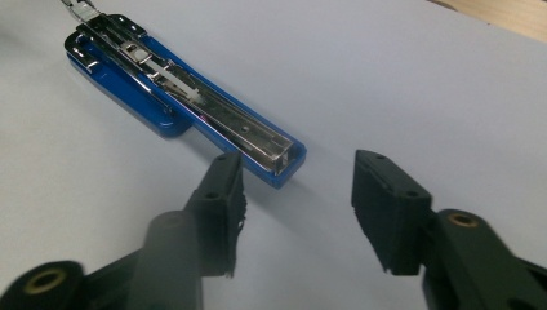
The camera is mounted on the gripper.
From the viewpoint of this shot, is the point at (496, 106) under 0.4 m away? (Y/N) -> Y
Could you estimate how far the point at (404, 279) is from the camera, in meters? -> 0.135
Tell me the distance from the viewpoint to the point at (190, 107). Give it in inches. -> 6.1
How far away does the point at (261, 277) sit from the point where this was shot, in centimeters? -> 13.9
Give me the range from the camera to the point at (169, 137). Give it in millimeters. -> 182
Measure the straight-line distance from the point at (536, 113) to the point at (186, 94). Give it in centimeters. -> 21.8
